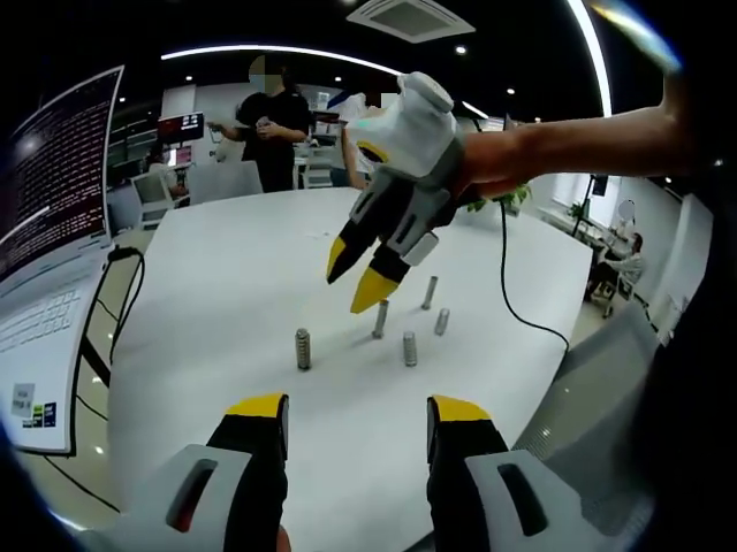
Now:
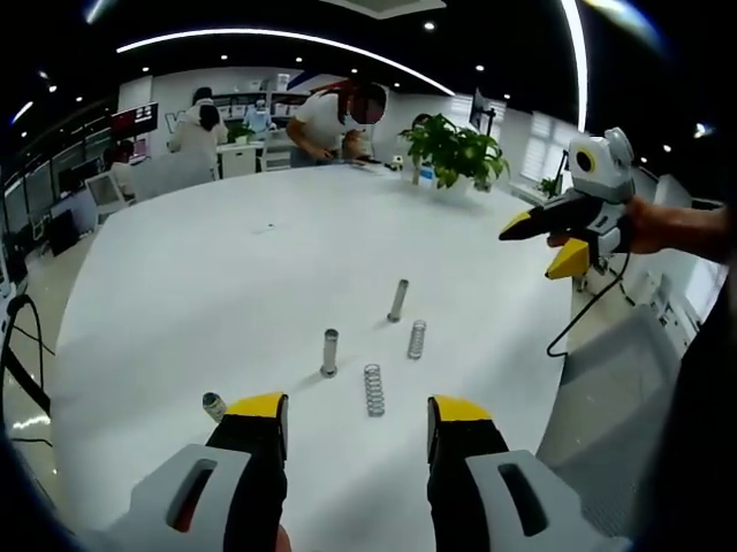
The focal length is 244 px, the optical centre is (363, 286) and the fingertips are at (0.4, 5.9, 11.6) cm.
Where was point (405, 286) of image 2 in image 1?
[435, 281]
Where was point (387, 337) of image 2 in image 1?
[419, 320]
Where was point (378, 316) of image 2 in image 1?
[412, 305]
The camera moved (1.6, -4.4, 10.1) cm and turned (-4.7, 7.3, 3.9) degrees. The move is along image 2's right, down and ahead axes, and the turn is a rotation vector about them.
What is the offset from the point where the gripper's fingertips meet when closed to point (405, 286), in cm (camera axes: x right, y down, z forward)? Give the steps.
In image 1: (435, 281)
Lens distortion: small
Without the rotation = (435, 281) rotated by (4.7, -7.3, -3.9) degrees = (401, 258)
Shift in y = 258 − 286 = -28 px
Pixels from centre = 258 − 286 = -28 px
Depth = (focal length × move down − pixels from centre × move ahead) ÷ shift = (244 × (-4.4) − (-28) × 10.1) ÷ (-28) = (-1073.6 − (-282.8)) ÷ (-28) = -790.8 ÷ (-28) = 28.2 cm
Right of the camera ≈ 5.0 cm
Down from the camera ≈ 0.0 cm
Offset = (right, down, depth) − fingertips = (5.0, 0.0, 28.2) − (0.4, 5.9, 11.6) = (4.6, -5.9, 16.6) cm
Between the fingers? no
